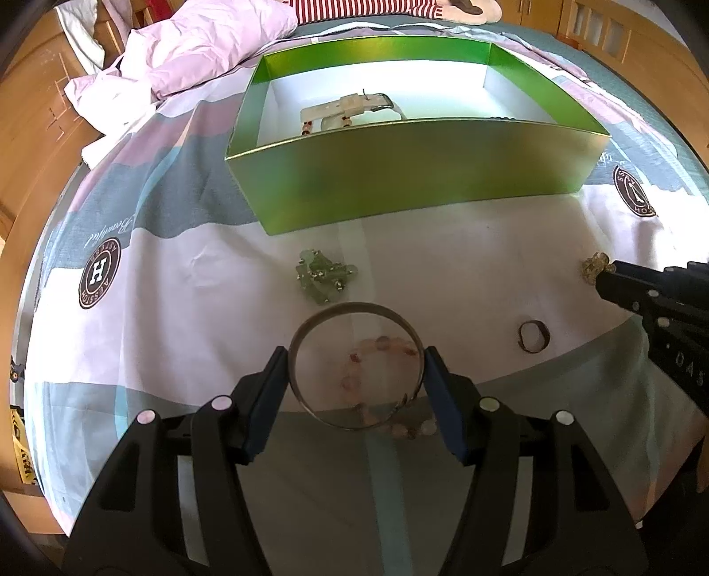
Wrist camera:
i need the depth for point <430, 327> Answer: That's 14.3 cm.
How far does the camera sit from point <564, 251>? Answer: Somewhere near 15.5 cm.
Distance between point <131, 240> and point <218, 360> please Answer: ~14.0 cm
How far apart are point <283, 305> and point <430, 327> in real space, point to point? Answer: About 8.4 cm apart.
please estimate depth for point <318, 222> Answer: About 17.5 cm from the camera.
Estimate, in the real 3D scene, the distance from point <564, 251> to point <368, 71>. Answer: They're about 26.8 cm apart.
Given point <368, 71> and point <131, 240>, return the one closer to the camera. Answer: Point <131, 240>, it seems.
